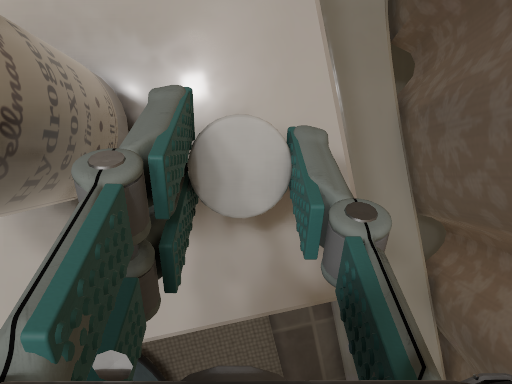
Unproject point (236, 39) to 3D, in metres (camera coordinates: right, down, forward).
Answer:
(-0.010, -0.075, 0.207)

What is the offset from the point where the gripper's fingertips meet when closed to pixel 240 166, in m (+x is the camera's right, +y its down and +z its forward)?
(0.000, -0.003, -0.001)

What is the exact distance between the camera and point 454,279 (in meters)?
0.585

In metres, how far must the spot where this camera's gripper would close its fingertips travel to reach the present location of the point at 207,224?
0.085

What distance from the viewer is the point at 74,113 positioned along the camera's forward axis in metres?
0.136

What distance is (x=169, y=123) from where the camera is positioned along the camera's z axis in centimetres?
11.0

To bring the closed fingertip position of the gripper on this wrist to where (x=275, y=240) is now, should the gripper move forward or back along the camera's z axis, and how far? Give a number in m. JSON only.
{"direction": "forward", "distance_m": 0.082}

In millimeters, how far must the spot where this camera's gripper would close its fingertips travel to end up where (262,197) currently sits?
10

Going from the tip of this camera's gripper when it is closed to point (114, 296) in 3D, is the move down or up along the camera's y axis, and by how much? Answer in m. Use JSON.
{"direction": "down", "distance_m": 0.025}

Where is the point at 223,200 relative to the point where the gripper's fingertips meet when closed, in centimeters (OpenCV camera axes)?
(-0.5, 0.8, 0.0)

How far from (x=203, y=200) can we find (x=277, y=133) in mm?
31

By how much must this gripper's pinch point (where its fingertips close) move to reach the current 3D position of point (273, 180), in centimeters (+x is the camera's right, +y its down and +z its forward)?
(1.0, 0.2, 0.0)

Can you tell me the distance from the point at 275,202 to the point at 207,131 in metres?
0.031

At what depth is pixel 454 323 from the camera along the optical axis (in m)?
0.551

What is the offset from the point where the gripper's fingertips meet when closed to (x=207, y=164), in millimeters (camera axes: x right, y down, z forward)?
(-10, -3, -1)

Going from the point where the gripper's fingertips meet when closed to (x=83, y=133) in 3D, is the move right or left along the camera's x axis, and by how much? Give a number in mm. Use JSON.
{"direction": "left", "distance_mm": 54}

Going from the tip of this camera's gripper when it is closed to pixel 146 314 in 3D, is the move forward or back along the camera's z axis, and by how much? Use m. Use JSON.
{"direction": "back", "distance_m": 0.022}

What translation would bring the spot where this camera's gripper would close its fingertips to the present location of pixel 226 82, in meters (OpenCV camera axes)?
(-0.010, -0.049, 0.075)

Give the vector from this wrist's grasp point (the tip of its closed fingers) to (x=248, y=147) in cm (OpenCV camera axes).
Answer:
(0.3, -0.9, -0.1)

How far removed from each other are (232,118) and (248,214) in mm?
30
